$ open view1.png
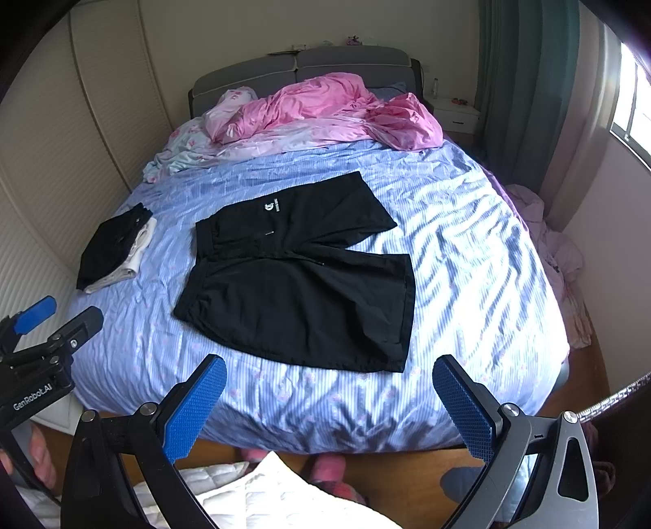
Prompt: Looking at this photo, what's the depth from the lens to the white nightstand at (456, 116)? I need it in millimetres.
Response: about 1551 millimetres

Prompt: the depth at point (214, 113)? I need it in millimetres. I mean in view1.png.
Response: about 997 millimetres

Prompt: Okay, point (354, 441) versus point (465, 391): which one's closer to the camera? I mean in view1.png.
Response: point (465, 391)

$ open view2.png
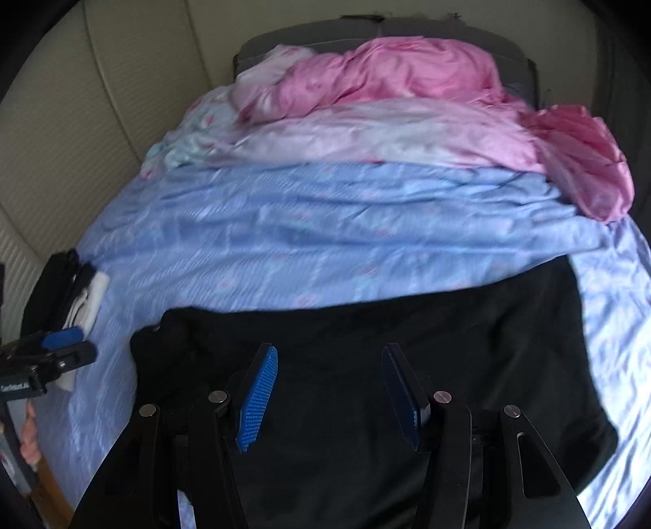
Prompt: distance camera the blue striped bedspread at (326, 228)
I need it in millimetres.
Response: about 294 millimetres

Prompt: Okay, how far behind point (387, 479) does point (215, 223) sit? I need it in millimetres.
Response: about 177 millimetres

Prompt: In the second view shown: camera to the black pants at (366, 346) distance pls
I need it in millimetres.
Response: about 217 millimetres

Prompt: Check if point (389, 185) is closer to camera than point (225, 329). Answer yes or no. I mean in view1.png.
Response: no

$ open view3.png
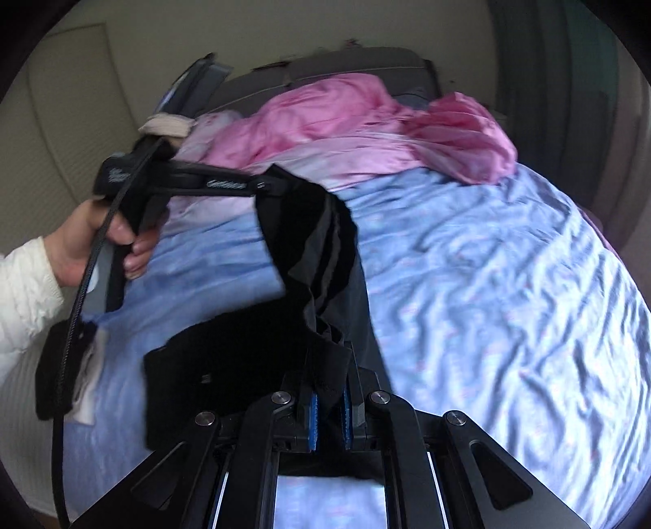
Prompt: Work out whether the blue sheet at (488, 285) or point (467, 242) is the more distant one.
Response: point (467, 242)

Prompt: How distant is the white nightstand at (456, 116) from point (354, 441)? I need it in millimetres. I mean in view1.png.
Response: about 2254 millimetres

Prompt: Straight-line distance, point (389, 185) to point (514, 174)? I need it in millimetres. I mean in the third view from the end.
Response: about 1404 millimetres

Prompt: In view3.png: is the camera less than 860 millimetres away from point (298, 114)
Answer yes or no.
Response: yes

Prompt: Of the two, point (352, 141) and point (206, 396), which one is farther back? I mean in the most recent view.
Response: point (352, 141)

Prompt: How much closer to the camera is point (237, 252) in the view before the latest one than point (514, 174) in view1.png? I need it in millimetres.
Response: 998 millimetres

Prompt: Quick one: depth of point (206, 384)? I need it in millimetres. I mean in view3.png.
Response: about 299 millimetres

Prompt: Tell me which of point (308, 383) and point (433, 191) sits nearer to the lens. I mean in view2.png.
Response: point (308, 383)

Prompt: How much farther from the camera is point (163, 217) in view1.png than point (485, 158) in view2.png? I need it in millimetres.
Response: 420 millimetres

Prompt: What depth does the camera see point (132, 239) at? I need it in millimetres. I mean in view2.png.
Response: about 357 millimetres

